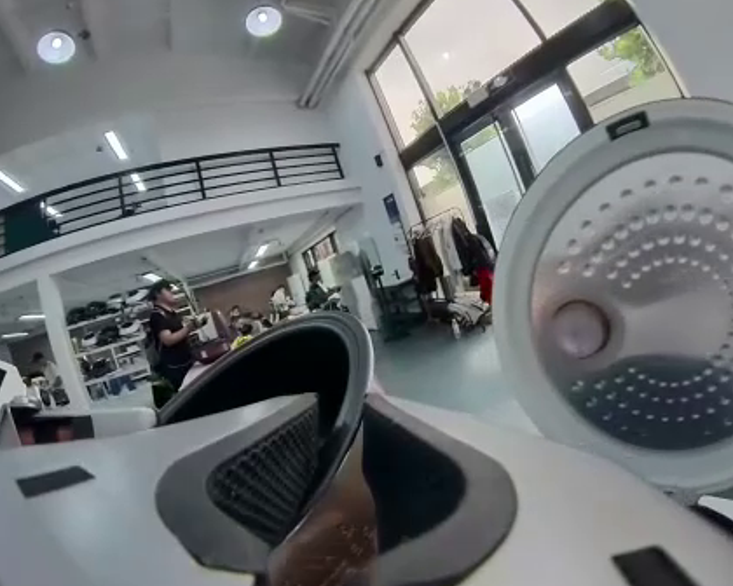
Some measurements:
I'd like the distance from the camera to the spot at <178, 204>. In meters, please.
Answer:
3.121
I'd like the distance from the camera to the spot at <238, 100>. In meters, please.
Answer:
3.729
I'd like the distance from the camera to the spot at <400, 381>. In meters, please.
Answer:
2.533
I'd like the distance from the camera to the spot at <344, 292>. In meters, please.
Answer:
5.221
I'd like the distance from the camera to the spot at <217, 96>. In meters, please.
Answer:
3.539
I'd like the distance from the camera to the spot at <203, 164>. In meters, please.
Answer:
3.474
